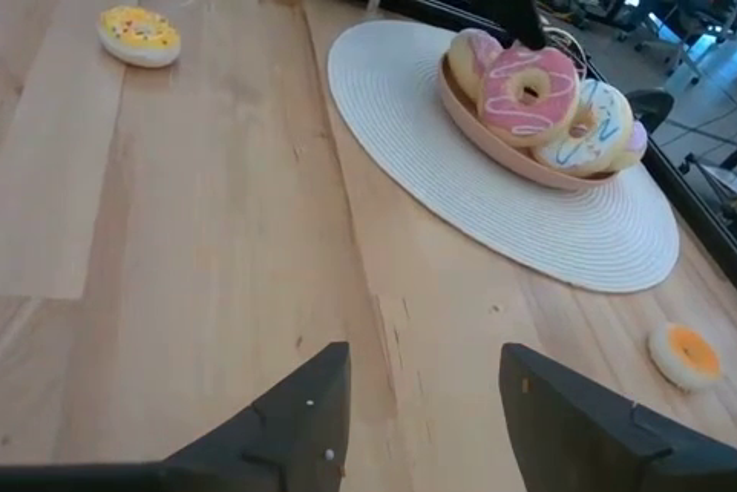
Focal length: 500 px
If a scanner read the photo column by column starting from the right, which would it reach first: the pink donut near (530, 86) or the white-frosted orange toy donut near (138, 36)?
the pink donut
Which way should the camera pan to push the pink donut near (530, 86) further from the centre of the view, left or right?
left
